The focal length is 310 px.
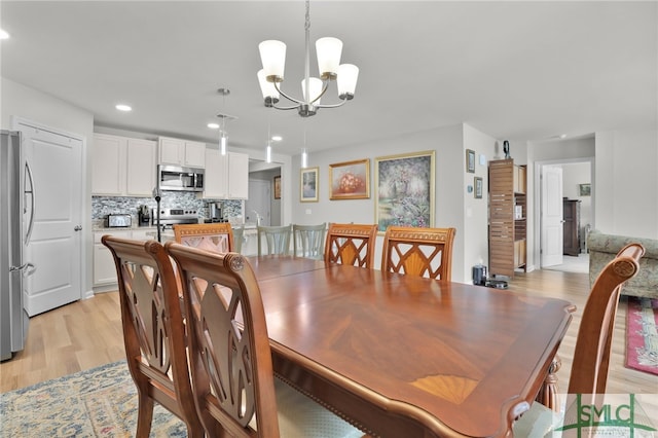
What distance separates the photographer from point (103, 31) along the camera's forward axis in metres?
2.14

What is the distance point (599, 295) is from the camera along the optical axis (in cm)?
62

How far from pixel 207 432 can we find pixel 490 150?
5560 mm

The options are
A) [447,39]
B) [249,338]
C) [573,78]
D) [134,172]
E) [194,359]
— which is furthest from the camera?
[134,172]

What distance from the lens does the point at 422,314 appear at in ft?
3.72

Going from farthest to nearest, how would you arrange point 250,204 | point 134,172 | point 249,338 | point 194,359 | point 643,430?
point 250,204
point 134,172
point 643,430
point 194,359
point 249,338

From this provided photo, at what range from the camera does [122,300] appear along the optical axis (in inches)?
52.8

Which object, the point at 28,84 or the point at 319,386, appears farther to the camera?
the point at 28,84

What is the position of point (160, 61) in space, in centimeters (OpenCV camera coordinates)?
(-138, -129, 255)

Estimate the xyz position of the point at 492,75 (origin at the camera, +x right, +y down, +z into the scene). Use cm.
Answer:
(150, -131, 284)

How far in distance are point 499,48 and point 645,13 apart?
806 millimetres

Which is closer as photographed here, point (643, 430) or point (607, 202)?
point (643, 430)

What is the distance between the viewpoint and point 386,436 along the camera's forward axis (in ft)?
2.20

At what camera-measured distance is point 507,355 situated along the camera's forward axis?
2.65 feet

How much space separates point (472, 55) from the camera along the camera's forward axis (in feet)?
8.09

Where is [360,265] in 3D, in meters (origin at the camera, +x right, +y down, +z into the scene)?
(0.23, 0.35, 2.31)

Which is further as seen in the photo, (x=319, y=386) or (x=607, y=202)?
(x=607, y=202)

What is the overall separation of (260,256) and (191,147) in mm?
3213

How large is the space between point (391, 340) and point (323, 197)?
548cm

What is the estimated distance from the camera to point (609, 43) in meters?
2.30

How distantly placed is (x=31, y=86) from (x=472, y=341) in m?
4.39

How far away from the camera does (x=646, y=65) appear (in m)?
2.66

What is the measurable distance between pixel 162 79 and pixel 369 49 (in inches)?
76.0
